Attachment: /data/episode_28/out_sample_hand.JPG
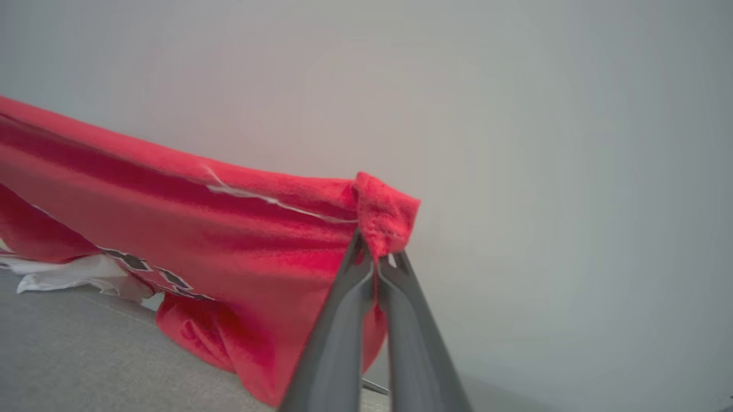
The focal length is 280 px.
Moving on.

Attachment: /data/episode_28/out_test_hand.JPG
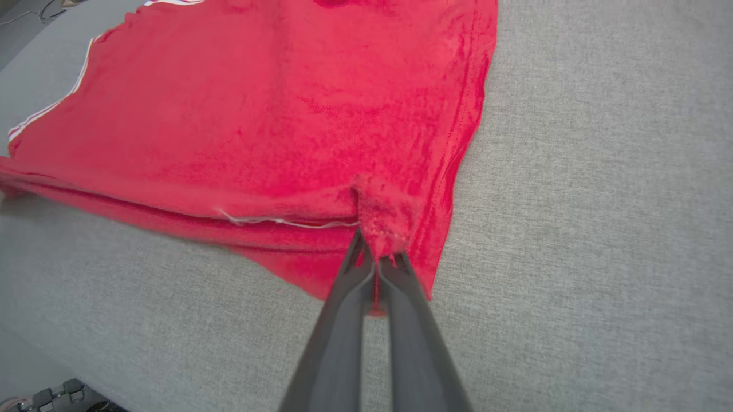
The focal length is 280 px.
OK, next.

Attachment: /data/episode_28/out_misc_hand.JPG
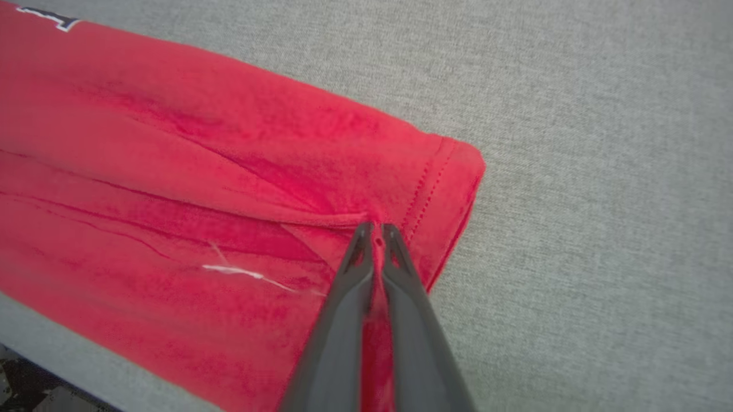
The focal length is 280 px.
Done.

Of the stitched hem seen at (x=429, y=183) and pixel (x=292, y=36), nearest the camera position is the stitched hem seen at (x=429, y=183).
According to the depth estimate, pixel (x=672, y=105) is 12.3 centimetres from the camera.
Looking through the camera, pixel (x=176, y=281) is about 11.9 centimetres away.
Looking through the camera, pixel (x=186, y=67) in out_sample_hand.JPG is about 25.7 centimetres away.
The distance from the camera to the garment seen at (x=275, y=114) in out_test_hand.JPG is 20.5 centimetres.
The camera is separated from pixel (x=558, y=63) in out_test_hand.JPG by 18.8 centimetres.
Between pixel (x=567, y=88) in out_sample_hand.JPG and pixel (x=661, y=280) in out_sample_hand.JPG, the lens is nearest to pixel (x=567, y=88) in out_sample_hand.JPG.
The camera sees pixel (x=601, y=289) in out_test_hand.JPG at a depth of 13.4 centimetres.
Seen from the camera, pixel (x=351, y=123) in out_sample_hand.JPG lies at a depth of 23.8 centimetres.
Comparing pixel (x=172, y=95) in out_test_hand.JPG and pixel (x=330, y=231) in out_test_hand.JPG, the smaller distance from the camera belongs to pixel (x=330, y=231) in out_test_hand.JPG.
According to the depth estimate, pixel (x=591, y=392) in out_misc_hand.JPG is 10.4 centimetres from the camera.
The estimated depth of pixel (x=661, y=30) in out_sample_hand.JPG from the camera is 15.1 centimetres.
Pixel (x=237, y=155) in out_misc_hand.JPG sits 12.3 centimetres from the camera.
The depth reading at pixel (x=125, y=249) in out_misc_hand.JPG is 12.5 centimetres.
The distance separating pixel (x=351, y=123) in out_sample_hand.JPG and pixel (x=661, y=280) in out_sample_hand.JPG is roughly 29.7 centimetres.
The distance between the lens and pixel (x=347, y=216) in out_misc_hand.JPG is 11.3 centimetres.
